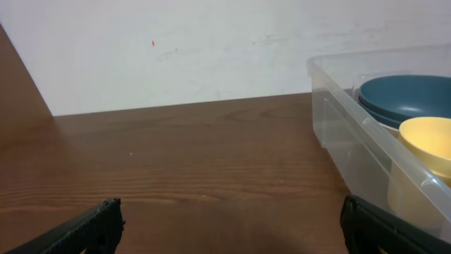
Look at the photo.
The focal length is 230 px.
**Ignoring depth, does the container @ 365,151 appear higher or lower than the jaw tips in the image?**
Higher.

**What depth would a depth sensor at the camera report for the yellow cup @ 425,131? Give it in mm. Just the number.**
227

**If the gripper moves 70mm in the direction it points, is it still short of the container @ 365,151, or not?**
Yes.

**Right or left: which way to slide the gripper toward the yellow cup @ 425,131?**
right

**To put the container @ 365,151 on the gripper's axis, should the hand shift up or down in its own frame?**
down

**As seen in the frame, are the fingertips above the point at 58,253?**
Yes.

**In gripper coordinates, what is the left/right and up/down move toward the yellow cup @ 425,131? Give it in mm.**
200 to the right / 31 down

